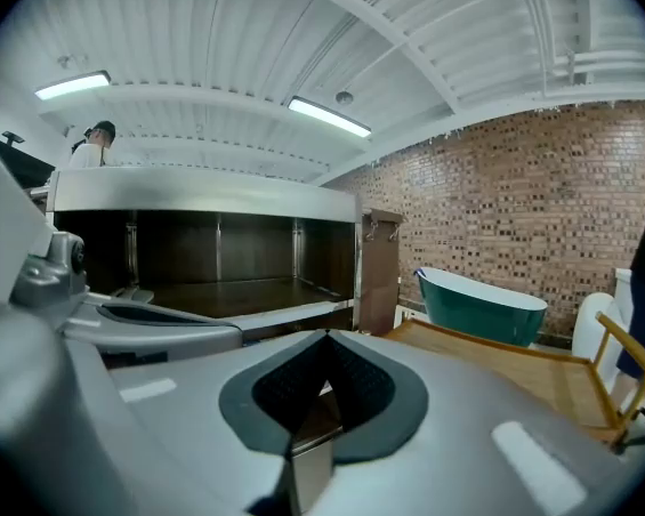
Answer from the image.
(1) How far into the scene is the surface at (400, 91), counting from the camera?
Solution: 1.50 m
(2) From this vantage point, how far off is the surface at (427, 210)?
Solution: 2.02 m
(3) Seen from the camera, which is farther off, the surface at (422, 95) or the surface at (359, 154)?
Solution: the surface at (359, 154)
